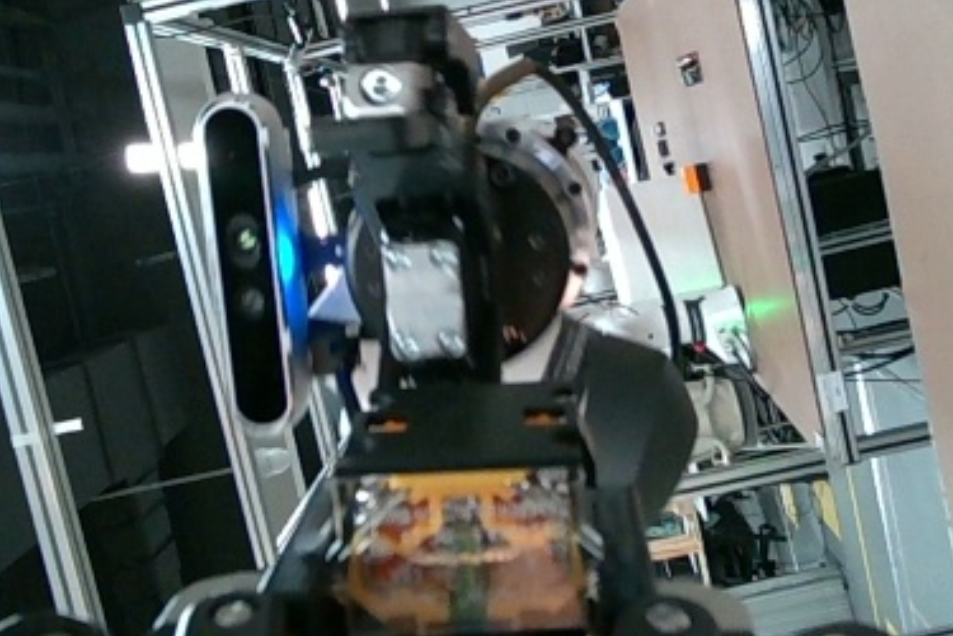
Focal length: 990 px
grip width for the switch (cm):
2
est. length of the switch (cm):
3
depth to the switch (cm):
13
